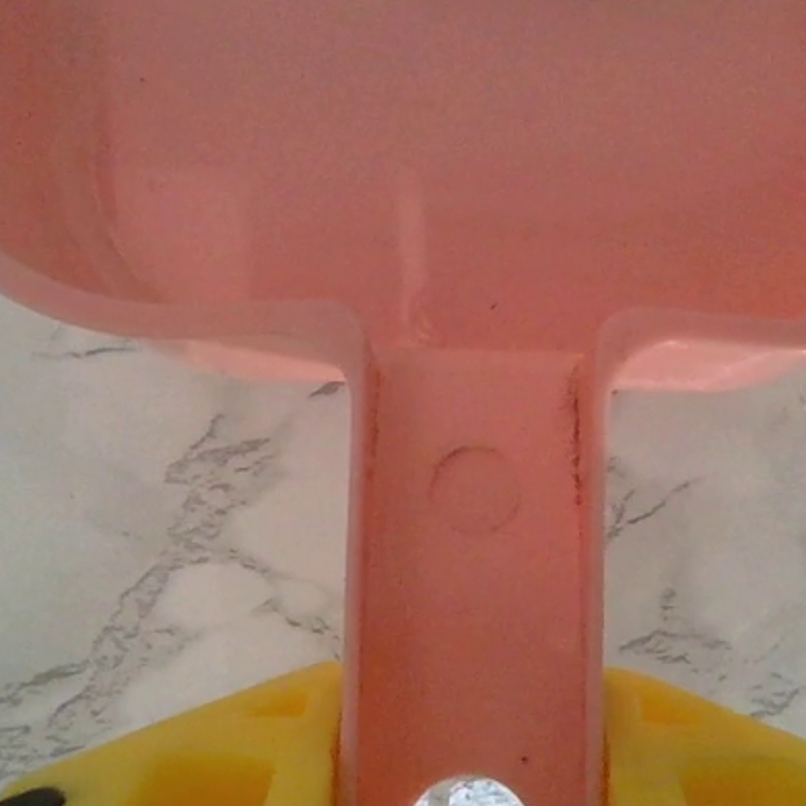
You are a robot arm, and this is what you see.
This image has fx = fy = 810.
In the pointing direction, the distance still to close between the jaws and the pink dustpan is 2.5 inches.
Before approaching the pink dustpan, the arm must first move 0.1 inches left and 1.9 inches up.
